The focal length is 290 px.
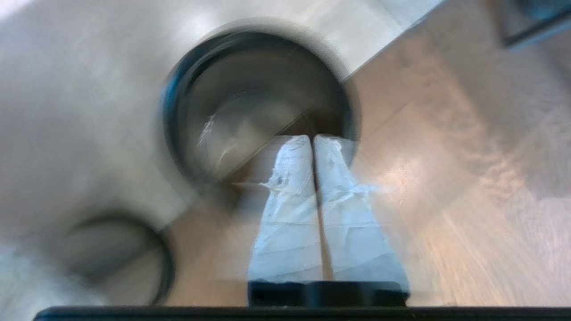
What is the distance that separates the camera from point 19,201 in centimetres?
56.2

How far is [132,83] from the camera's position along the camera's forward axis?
0.613 metres

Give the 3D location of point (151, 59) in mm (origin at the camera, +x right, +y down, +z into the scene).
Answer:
(-298, -223, 624)

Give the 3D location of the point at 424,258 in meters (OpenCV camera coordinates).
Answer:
(0.301, 0.213, 0.626)

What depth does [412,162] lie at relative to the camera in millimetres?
654

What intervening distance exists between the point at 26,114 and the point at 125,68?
0.217 m

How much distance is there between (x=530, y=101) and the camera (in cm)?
67.7

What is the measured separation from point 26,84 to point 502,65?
107.5cm

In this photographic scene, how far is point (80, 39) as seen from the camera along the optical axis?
2.019 ft

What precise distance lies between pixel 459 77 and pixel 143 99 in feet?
2.407

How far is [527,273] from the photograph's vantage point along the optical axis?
62.7 centimetres

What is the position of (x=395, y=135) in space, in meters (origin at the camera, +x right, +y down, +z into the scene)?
(0.247, -0.059, 0.654)

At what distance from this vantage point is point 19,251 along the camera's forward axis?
55.1 centimetres

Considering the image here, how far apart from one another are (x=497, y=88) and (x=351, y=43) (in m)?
0.371

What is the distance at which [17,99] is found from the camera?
588mm

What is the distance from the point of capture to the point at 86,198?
57.4cm

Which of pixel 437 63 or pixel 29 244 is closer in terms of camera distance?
pixel 29 244

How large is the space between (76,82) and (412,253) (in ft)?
2.661

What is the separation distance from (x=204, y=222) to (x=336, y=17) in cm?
55.1
